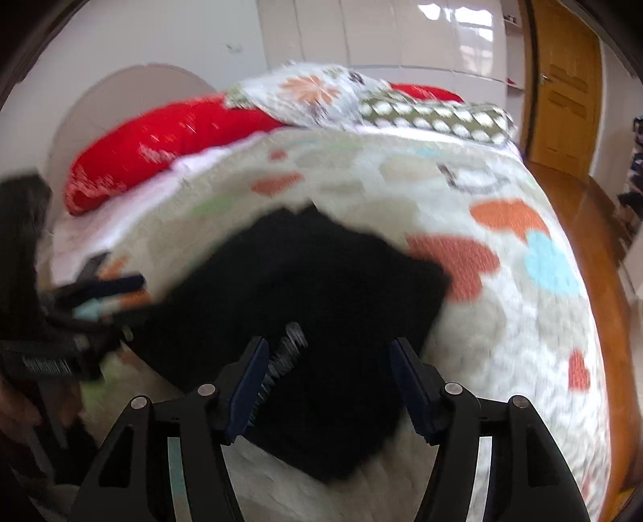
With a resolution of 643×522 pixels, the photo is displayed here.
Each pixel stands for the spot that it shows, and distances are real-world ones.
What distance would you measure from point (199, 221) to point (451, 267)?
1.136ft

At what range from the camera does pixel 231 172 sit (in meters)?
0.466

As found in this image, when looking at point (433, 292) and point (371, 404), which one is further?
point (433, 292)

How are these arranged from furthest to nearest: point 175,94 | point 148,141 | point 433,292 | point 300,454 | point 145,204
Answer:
point 175,94 → point 148,141 → point 145,204 → point 433,292 → point 300,454

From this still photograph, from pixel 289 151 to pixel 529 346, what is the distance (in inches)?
20.36

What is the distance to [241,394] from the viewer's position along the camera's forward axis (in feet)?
0.244

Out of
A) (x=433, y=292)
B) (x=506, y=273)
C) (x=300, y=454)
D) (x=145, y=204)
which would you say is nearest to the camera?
(x=300, y=454)

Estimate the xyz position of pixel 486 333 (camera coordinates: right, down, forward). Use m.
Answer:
(0.122, 0.043, 0.159)

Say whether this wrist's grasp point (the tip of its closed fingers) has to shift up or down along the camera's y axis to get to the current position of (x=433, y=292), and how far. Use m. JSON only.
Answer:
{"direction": "up", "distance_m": 0.025}

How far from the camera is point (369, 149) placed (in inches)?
16.86

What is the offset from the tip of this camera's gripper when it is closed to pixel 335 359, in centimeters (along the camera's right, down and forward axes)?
(0.3, 1.1, 0.9)

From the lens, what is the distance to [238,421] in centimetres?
6.6

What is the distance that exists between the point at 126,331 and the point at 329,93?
786 mm

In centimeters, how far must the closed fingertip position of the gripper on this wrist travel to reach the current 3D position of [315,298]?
4.1

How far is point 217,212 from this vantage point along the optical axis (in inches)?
13.65

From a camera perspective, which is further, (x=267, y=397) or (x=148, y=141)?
(x=148, y=141)

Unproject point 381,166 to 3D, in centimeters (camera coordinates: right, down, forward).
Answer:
(9.0, -18.5, 37.7)

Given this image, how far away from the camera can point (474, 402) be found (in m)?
0.063

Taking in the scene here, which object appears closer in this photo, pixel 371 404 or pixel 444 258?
pixel 371 404

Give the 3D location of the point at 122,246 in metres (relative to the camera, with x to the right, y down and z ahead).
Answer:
(-0.387, -0.058, 0.344)

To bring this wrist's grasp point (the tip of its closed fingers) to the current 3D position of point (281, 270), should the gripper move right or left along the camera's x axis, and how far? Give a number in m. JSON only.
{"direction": "left", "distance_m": 0.035}

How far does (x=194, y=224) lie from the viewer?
1.097ft

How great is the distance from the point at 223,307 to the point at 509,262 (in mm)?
259

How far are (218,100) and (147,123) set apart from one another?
0.855ft

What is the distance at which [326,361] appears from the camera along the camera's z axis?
0.138 metres

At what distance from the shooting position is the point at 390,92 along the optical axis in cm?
52.6

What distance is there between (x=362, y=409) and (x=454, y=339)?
0.087m
